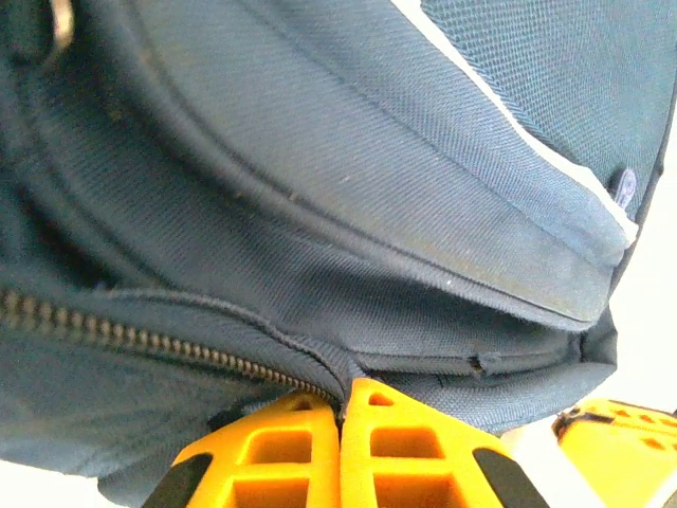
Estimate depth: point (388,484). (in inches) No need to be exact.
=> 2 in.
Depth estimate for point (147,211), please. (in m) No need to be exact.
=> 0.07 m.
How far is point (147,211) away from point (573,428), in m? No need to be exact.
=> 0.17 m.
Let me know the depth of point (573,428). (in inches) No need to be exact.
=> 6 in.
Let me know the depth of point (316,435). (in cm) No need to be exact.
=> 7 cm.
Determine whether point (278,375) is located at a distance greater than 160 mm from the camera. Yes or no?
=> No.
